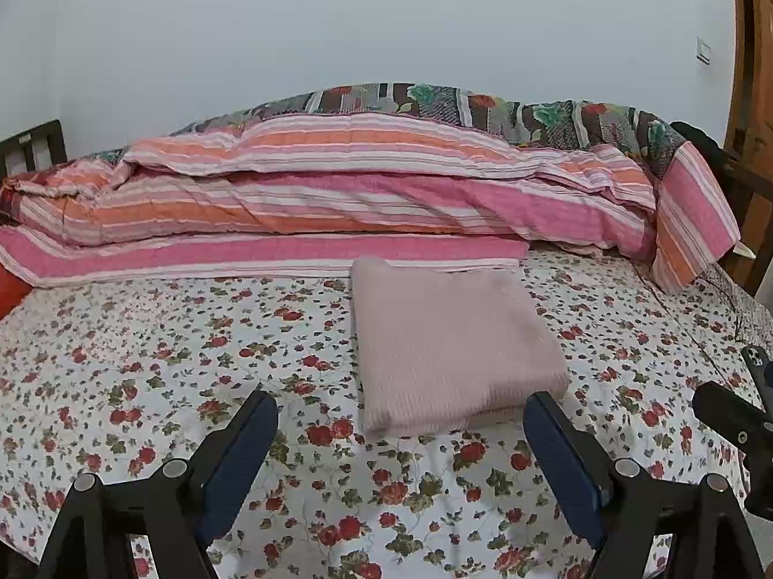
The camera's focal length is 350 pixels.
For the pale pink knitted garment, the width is 200 millimetres.
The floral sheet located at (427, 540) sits 226 millimetres from the camera.
